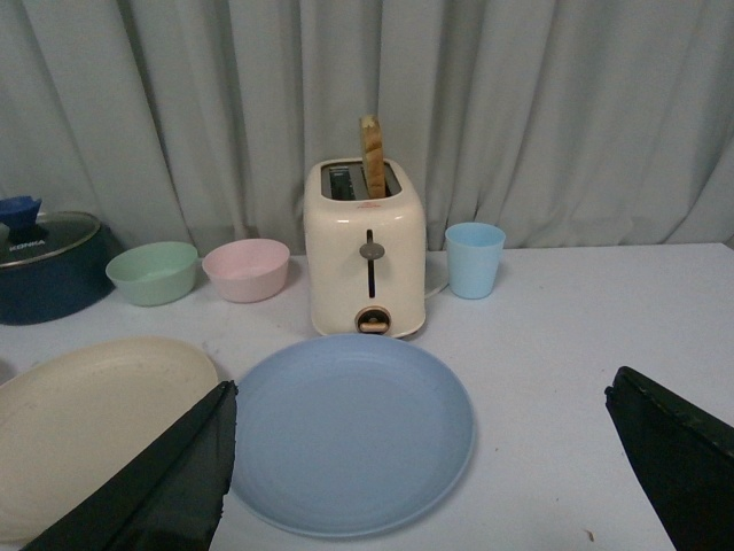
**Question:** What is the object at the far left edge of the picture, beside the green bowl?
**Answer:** A dark blue pot with a lid

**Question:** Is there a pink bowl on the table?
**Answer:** Yes

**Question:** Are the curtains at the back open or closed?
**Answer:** Closed

**Question:** Tell me the gap between the fingertips and the blue plate at (350, 431).
**Answer:** around 33.8 cm

